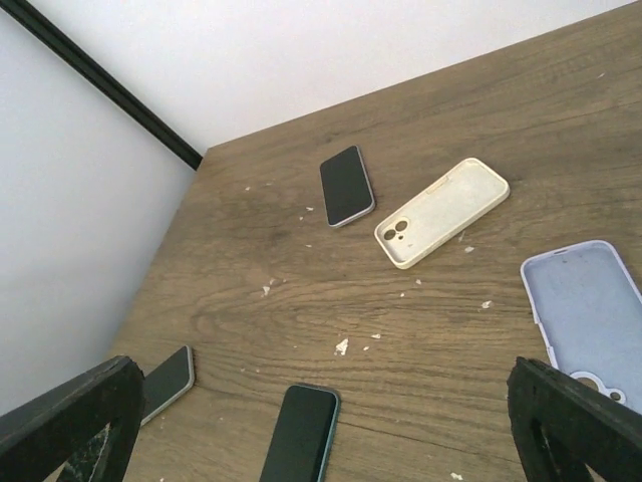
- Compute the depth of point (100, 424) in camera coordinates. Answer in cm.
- 7.8cm
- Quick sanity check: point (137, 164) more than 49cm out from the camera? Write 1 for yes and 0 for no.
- 1
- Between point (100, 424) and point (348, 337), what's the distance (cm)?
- 38.0cm
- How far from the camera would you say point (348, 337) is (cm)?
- 44.3cm
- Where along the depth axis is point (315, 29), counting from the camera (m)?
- 0.601m
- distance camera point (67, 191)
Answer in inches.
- 29.2in
